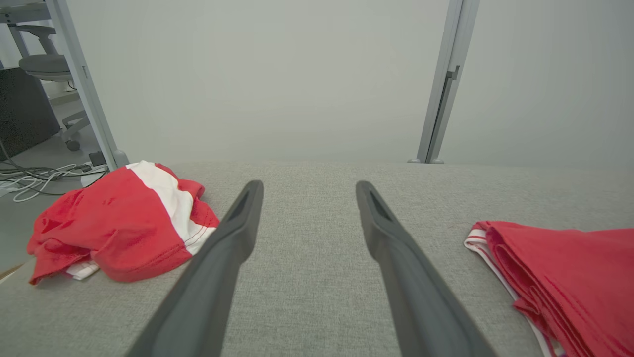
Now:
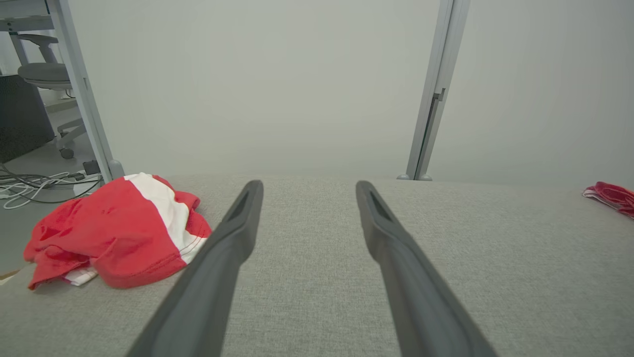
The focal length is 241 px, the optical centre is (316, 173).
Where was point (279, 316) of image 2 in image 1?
[292, 309]
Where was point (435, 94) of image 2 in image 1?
[448, 72]
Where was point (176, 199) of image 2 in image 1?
[180, 188]
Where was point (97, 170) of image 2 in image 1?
[103, 161]
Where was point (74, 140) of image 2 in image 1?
[79, 132]
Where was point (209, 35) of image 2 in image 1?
[208, 16]
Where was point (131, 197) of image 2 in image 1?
[133, 186]
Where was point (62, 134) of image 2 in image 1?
[67, 126]
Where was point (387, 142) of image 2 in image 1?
[397, 124]
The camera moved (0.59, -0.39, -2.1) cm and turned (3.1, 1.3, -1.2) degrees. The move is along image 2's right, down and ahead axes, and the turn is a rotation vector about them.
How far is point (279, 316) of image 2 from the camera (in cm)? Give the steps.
In image 1: (292, 309)
Lens distortion: small
With the camera's turn undone = (292, 309) rotated by (-3.1, -1.3, 1.2) degrees = (282, 327)
Disparity in y = 327 - 316 = 11 px
Pixels from centre = 327 - 173 = 154 px
Depth = (focal length * move down - pixels from centre * move ahead) / disparity = (241 * (-0.39) - 154 * (-2.1)) / 11 = (-93.99 - (-323.4)) / 11 = 229.41 / 11 = 20.9 cm
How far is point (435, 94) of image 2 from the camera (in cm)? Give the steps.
In image 1: (448, 72)
Lens distortion: small
With the camera's turn undone = (448, 72) rotated by (-3.1, -1.3, 1.2) degrees = (440, 91)
Disparity in x = 440 - 435 = 5 px, too small to triangulate
Estimated depth ≈ 66.7 cm
